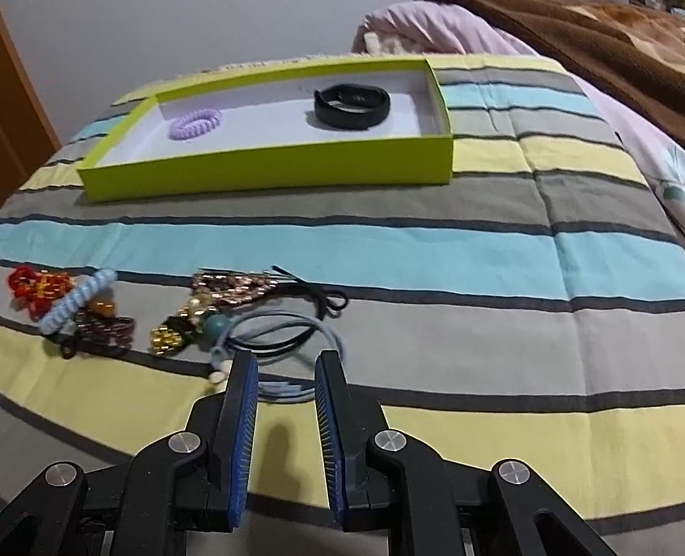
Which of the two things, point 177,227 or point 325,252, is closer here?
point 325,252

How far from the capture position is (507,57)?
0.395 m

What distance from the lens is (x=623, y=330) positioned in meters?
0.160

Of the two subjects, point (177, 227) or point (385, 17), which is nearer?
point (177, 227)

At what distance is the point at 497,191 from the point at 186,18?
4.155 feet

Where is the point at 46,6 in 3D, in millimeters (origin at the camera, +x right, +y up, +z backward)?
(-913, 882, -817)

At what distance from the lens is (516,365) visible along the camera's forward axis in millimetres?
160

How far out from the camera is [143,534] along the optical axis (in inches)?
1.99

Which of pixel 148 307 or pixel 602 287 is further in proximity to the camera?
pixel 148 307

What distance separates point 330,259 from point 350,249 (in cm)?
1.3

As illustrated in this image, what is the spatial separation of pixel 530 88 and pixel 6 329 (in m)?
0.481

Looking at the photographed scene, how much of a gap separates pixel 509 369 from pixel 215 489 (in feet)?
0.433

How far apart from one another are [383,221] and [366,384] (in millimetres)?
100

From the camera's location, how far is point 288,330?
0.610ft

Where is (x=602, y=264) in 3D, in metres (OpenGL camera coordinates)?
(0.142, 0.006, -0.187)

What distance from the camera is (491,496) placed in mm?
70

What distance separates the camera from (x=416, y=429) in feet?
0.487

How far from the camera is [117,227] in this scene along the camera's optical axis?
0.846 feet

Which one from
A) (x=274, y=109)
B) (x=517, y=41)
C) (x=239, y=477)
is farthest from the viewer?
(x=517, y=41)

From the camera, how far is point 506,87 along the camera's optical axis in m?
0.334

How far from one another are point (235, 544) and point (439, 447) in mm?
83

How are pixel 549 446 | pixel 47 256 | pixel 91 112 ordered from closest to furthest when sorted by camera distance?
pixel 549 446 < pixel 47 256 < pixel 91 112

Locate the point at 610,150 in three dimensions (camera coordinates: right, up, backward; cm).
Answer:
(21.1, 9.3, -25.3)
